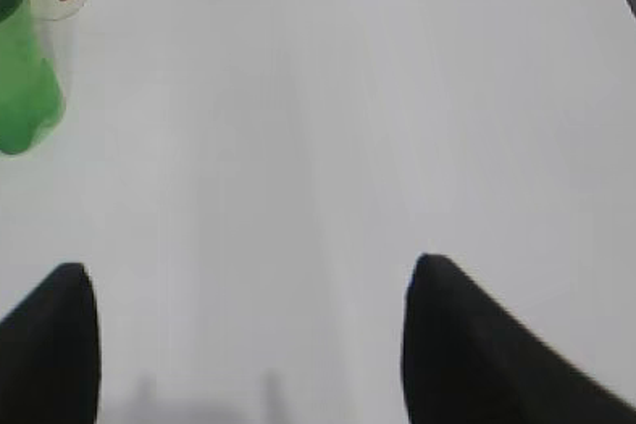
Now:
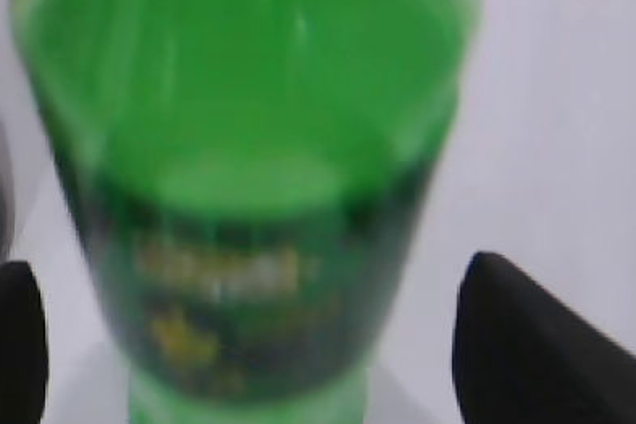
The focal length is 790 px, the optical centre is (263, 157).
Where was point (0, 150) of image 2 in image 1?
out of view
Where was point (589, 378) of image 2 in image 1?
on the gripper
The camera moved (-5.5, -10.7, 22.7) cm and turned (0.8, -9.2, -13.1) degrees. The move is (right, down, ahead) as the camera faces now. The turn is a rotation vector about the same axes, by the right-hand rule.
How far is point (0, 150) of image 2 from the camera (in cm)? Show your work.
In image 1: out of view, so can't triangulate
Estimated depth ≈ 25.9 cm
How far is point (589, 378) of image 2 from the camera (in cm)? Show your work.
In image 1: it moves with the camera, so can't triangulate
Estimated depth ≈ 8.4 cm
